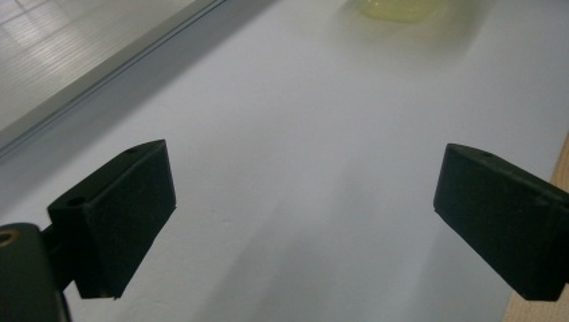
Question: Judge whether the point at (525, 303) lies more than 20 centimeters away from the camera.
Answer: nope

